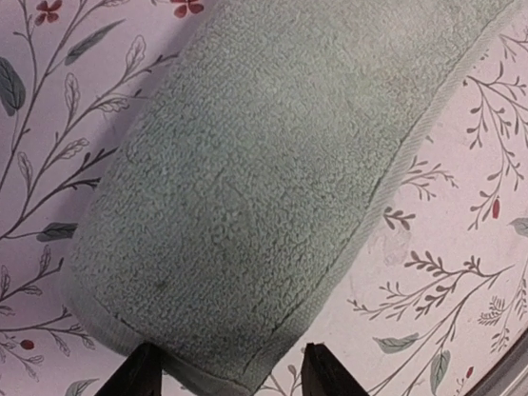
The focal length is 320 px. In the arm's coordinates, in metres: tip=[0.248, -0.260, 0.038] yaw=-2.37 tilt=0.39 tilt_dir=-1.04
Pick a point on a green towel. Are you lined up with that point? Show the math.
Green towel: pixel (247, 188)
Spot straight below the gripper: (230, 349)
Gap right in the image ≈ 0.007 m
Gap up in the image ≈ 0.053 m
Image right, in the arm's axes = (cos(yaw), sin(yaw)) = (cos(-2.37), sin(-2.37)) = (-0.717, -0.697)
Image up, in the arm's axes = (-sin(yaw), cos(yaw)) = (0.697, -0.717)
Move = gap right × image right + gap up × image up = 0.007 × (-0.717, -0.697) + 0.053 × (0.697, -0.717) = (0.032, -0.043) m
Goal = tip + move = (0.248, -0.260) + (0.032, -0.043) = (0.280, -0.303) m
Distance to move = √(0.032² + (-0.043)²) = 0.054 m
Lined up (within 0.02 m)? 0.054 ≥ 0.02, so no
